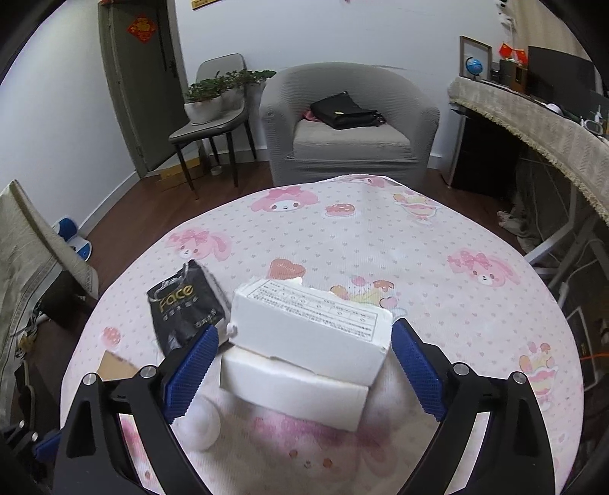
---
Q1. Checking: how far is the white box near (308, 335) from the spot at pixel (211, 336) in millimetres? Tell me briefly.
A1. Somewhere around 47 millimeters.

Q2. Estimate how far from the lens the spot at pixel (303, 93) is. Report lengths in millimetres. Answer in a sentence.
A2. It's roughly 1010 millimeters from the lens.

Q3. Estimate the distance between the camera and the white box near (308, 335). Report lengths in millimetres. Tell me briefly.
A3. 98 millimeters or so.

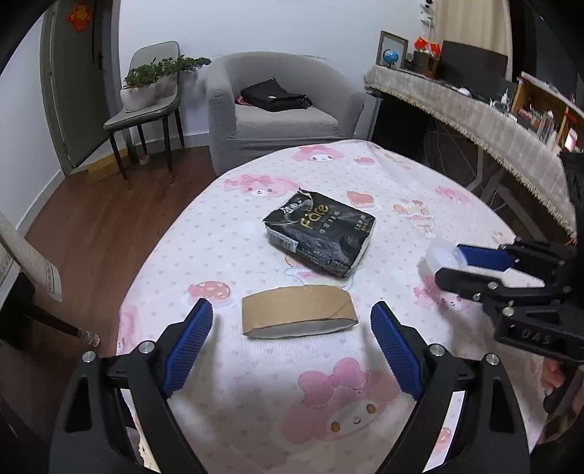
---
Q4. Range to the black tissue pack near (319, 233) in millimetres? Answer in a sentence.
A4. The camera is 154 millimeters from the black tissue pack near (319, 233).

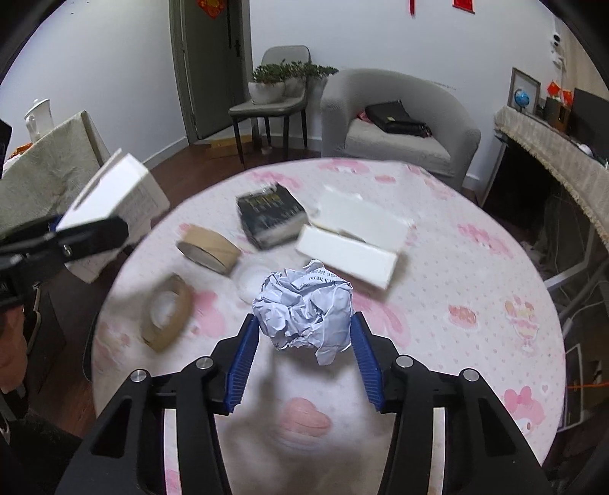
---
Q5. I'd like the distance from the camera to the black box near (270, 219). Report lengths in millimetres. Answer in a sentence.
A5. Its depth is about 207 millimeters.

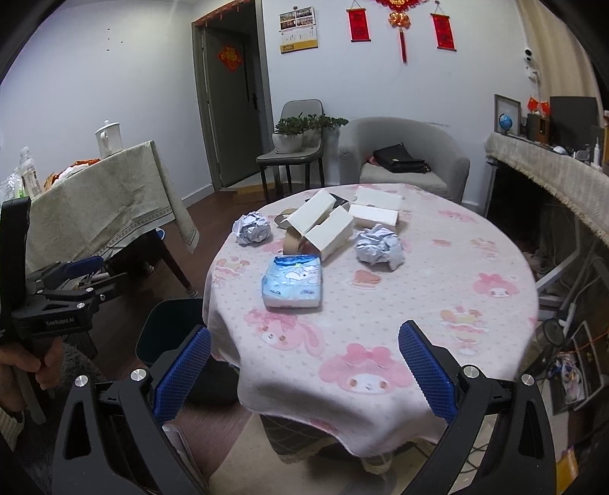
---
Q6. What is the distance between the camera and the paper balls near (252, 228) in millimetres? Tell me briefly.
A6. Close to 324 millimeters.

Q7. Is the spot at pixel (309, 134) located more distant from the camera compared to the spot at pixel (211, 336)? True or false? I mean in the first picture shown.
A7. true

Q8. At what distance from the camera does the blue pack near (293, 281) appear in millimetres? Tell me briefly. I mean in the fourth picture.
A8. 238 millimeters or so.

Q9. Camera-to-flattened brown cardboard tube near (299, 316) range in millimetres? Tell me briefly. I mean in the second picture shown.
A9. Depth: 107 millimeters.

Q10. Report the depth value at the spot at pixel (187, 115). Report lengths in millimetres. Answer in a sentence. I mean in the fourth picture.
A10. The camera is 1818 millimeters from the spot at pixel (187, 115).

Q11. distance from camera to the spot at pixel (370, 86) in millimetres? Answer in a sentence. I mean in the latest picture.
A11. The depth is 1313 millimeters.

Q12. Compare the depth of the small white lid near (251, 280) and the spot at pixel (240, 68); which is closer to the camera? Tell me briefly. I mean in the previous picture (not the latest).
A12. Going with the small white lid near (251, 280).

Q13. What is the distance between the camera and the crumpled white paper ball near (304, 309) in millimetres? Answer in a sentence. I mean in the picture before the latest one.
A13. I'd estimate 112 millimeters.

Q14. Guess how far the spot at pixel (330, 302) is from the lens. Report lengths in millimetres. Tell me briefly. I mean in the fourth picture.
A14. About 234 millimeters.

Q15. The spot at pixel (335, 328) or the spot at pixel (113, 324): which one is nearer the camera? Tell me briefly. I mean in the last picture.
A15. The spot at pixel (335, 328), I think.

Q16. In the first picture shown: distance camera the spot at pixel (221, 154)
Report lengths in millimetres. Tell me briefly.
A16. Close to 1551 millimeters.

